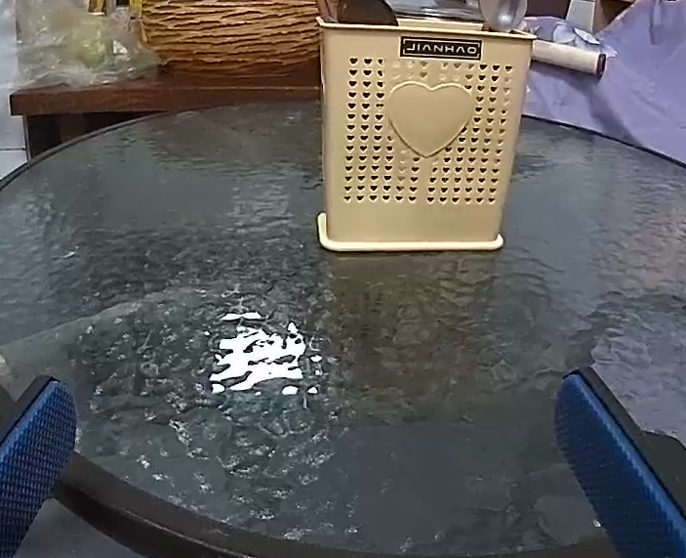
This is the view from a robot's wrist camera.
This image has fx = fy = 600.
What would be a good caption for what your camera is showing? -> A cream utensil holder with a heart design stands on a textured round table.
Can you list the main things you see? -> I see a cream utensil holder with utensils in it, a round glass table, a woven basket, a clear plastic bag, a purple cloth and my two blue gripper fingers.
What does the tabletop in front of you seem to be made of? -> Textured glass
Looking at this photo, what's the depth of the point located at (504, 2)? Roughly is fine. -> approx. 37 cm
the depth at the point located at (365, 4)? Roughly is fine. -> approx. 35 cm
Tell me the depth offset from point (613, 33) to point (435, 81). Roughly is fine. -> approx. -77 cm
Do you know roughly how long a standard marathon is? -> About 42 kilometres
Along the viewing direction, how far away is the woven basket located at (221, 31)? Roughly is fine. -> approx. 90 cm
